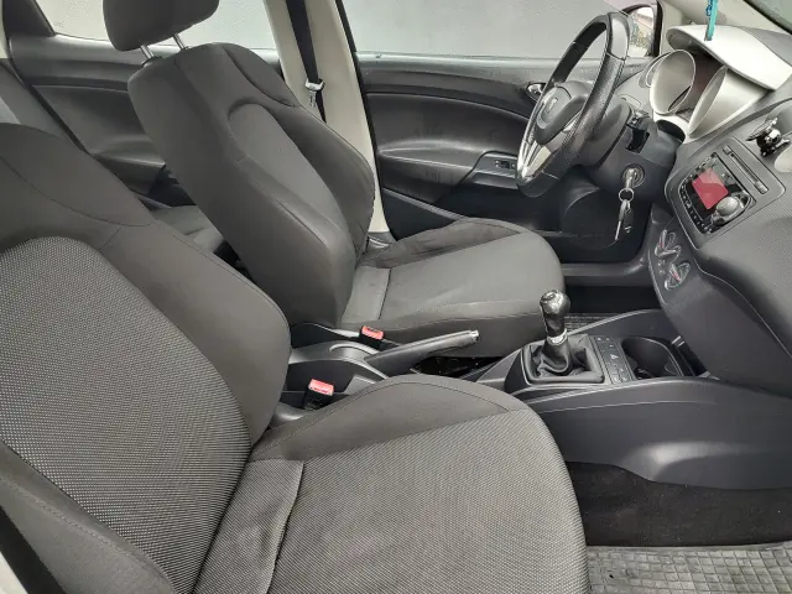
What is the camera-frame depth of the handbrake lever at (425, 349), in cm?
88.4
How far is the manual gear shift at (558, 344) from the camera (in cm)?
86.8
